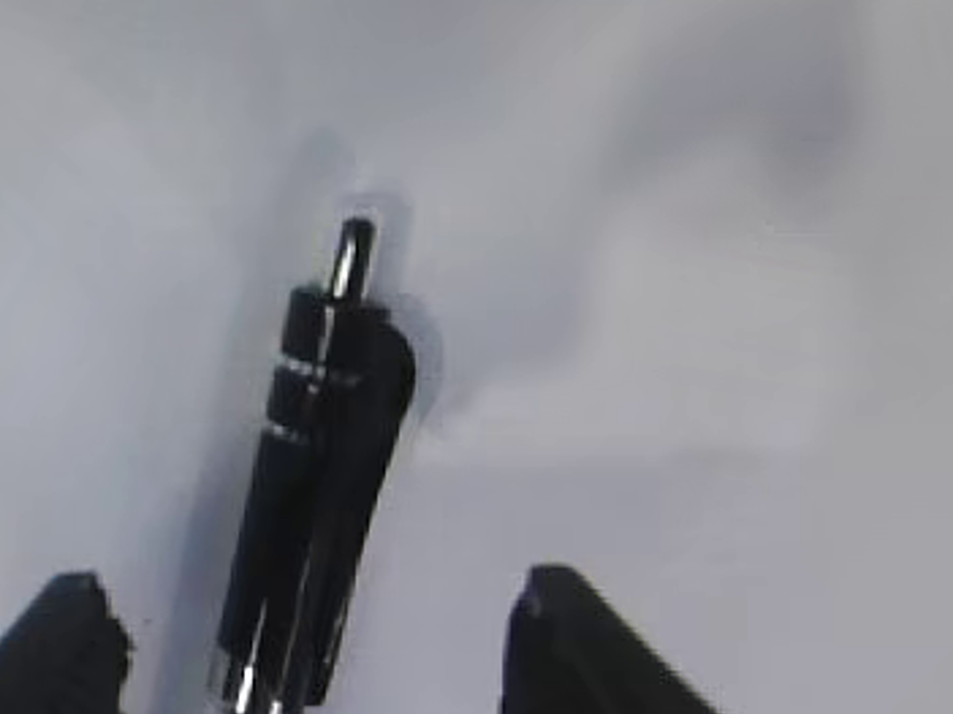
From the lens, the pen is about 15.5 cm away.
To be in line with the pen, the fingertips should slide 0.1 cm to the left.
